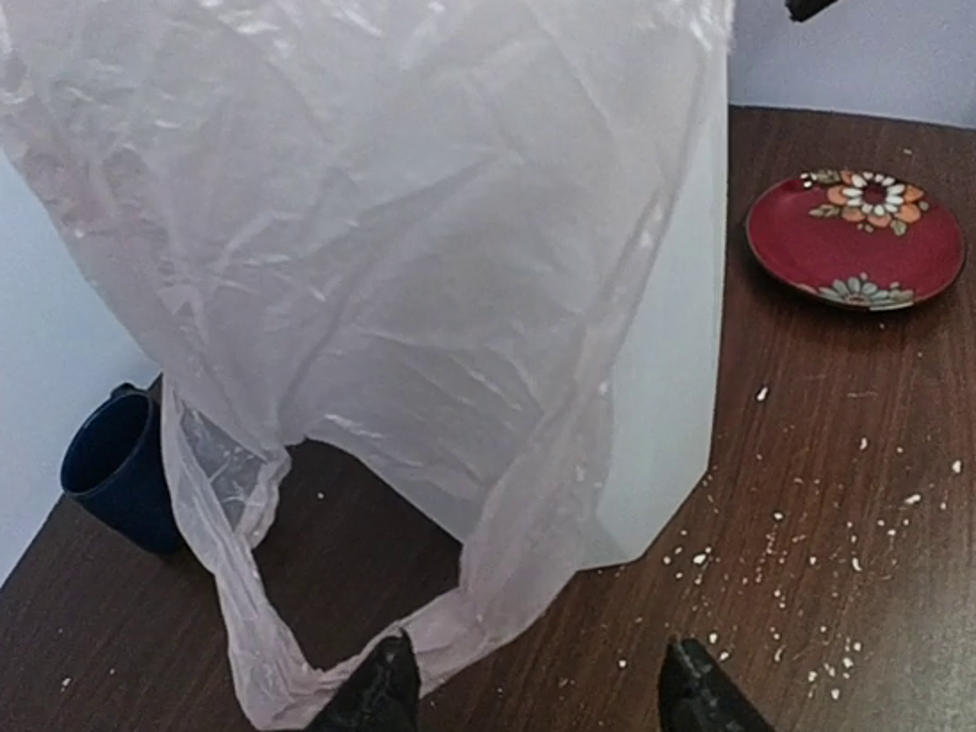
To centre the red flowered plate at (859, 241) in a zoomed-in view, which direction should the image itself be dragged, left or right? left
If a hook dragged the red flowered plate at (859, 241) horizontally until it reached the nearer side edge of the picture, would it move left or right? right
